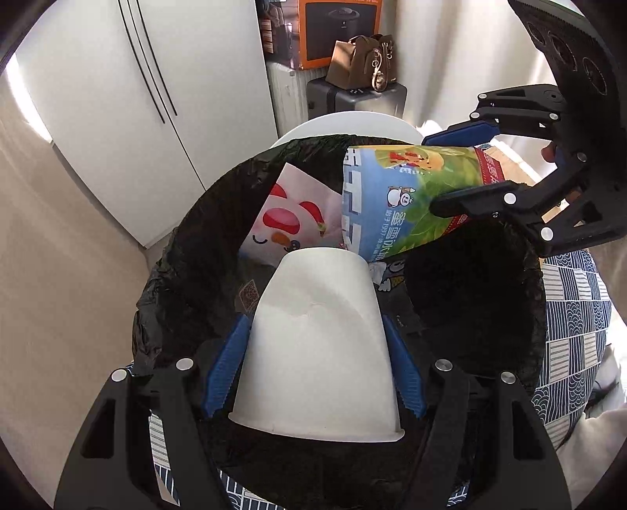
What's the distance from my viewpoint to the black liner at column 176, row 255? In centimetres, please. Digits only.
12.2
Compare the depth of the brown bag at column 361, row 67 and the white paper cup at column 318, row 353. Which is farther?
brown bag
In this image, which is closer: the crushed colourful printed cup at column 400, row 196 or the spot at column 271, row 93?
crushed colourful printed cup at column 400, row 196
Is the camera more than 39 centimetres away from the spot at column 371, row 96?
Yes
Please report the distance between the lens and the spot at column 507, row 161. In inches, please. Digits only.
15.8
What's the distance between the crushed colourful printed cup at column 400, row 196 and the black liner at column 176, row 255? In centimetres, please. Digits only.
12.7
